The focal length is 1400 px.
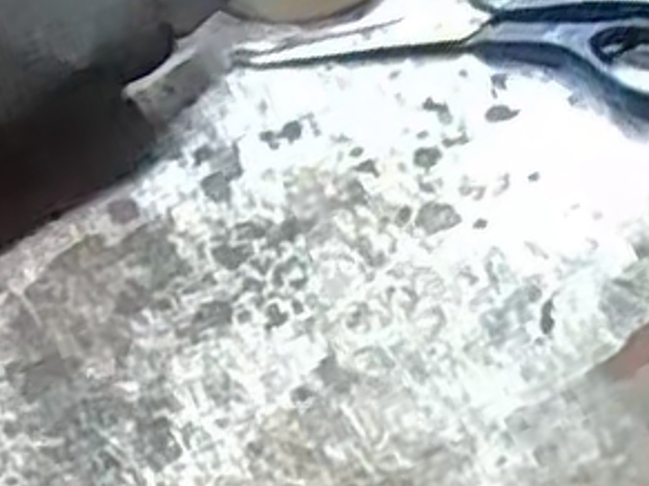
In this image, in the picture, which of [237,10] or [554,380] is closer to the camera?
[554,380]

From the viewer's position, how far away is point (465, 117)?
503mm

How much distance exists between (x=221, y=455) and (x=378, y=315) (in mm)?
69

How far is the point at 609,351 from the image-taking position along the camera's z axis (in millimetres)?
448

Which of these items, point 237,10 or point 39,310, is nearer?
point 39,310

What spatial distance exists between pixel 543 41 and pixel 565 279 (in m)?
0.102

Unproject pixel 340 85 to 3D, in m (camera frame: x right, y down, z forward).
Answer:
(0.006, -0.057, 0.510)

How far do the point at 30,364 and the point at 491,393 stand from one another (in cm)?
14.3

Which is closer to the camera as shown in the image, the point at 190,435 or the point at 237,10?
the point at 190,435

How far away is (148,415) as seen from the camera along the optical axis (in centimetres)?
43.1

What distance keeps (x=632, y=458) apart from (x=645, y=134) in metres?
0.129

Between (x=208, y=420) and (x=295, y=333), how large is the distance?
0.040 m

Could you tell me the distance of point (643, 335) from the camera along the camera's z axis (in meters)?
0.451

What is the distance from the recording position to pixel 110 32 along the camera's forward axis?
1.467ft

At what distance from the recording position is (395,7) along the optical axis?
1.747 ft

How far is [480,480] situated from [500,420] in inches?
0.83

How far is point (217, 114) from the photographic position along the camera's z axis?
0.500m

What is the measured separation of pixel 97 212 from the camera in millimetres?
472

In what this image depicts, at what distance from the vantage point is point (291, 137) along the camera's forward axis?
0.497 m

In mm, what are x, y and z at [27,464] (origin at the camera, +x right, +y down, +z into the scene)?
(-88, 66, 419)

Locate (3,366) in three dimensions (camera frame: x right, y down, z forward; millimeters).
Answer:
(-100, 39, 436)
